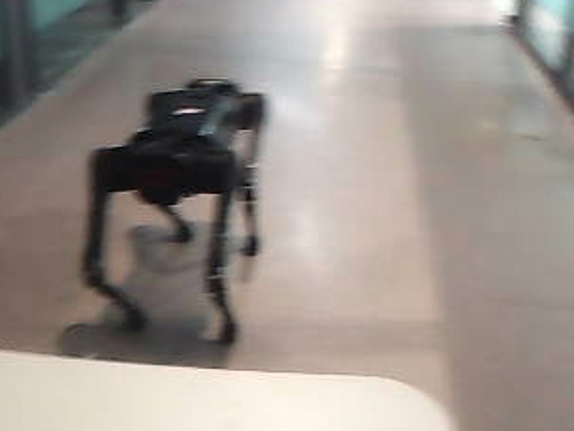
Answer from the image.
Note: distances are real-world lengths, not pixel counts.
d(pixel [168, 151], pixel [140, 79]): 2.36 m
pixel [44, 430] distance to camera: 0.55 m
pixel [142, 40] depth value: 4.77 m
